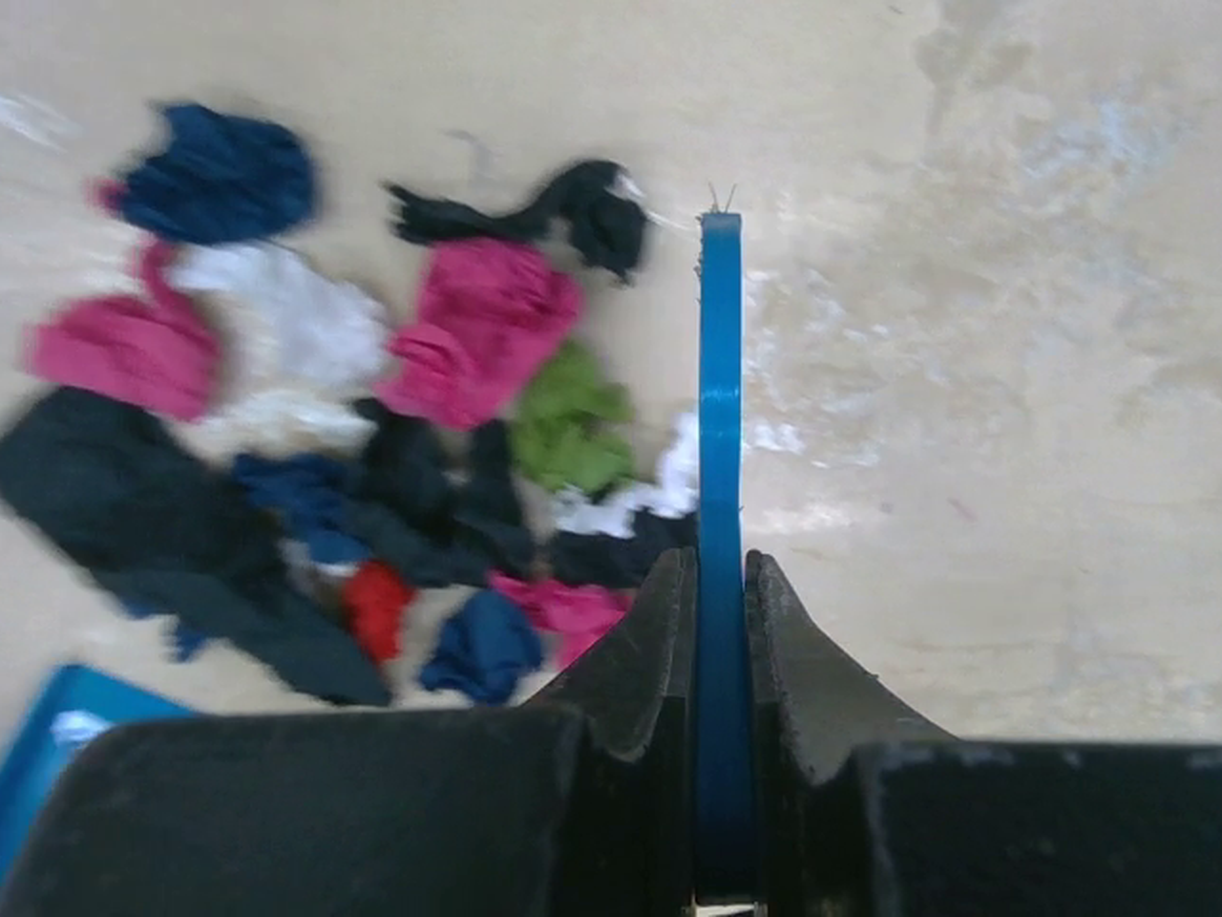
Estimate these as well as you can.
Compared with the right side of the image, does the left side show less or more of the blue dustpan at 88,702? more
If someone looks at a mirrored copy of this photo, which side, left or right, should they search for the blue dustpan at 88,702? right
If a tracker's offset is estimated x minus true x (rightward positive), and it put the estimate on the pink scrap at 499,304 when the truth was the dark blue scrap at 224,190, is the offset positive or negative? positive
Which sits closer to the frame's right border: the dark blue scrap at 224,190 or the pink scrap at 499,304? the pink scrap
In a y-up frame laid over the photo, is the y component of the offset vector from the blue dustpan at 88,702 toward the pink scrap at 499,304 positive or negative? positive
